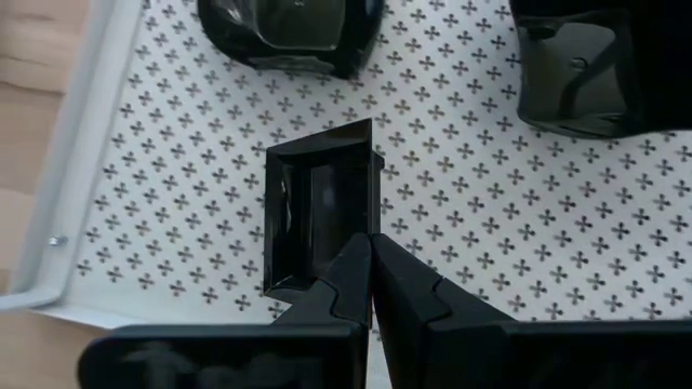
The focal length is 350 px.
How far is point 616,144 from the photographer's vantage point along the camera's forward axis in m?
0.16

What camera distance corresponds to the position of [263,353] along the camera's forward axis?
0.03 meters

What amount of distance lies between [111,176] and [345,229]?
12.4cm

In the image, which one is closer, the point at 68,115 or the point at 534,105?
the point at 534,105

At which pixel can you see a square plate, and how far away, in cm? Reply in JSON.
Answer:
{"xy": [319, 205], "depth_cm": 14.2}

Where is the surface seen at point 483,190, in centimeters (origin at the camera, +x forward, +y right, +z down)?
(16.0, 6.3, -0.1)

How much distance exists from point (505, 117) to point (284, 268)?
0.395ft

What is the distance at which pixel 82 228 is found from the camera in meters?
0.17

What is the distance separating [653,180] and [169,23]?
24.3cm

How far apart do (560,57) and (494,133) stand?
0.134 feet

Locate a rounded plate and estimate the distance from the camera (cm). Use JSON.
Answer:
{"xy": [292, 31], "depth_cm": 15.7}

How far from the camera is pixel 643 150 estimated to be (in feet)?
0.51

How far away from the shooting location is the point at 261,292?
0.16 metres

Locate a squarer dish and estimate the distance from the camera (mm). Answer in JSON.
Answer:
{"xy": [572, 65], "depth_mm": 150}

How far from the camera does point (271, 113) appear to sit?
0.17 metres

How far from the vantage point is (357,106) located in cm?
16.9

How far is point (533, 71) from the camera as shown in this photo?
154 mm

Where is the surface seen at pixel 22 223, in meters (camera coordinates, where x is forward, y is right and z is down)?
(0.176, -0.162, 0.015)
